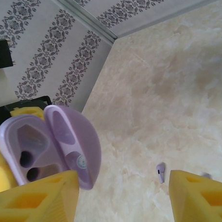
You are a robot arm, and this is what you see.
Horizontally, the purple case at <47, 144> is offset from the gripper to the left.
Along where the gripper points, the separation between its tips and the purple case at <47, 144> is 15 millimeters.
